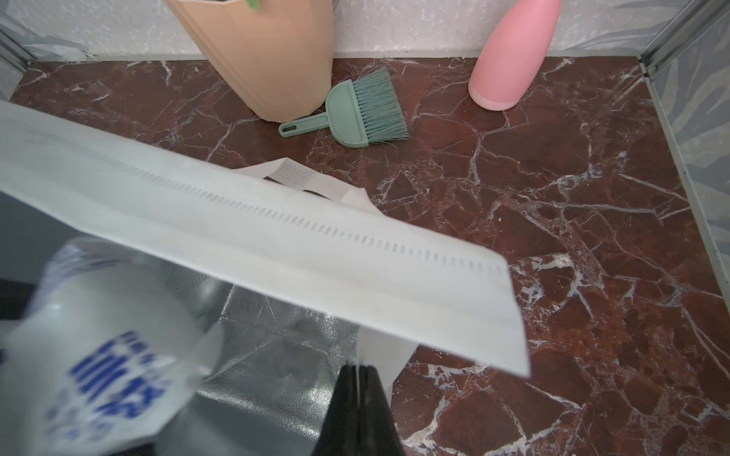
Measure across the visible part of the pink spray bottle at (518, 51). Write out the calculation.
Physical size ≈ 7.4 cm
Endpoints: (490, 37), (541, 63)
Size in pixels = √((541 - 490)² + (63 - 37)²) = 57 px
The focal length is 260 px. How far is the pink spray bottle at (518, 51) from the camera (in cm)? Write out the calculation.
Depth = focal length × physical size / size in pixels = 260 × 7.4 / 57 = 33.8 cm
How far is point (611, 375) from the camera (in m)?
0.288
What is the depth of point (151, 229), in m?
0.081
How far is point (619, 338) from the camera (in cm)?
29.9
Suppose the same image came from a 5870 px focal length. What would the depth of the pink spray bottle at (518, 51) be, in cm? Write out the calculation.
Depth = focal length × physical size / size in pixels = 5870 × 7.4 / 57 = 762.1 cm
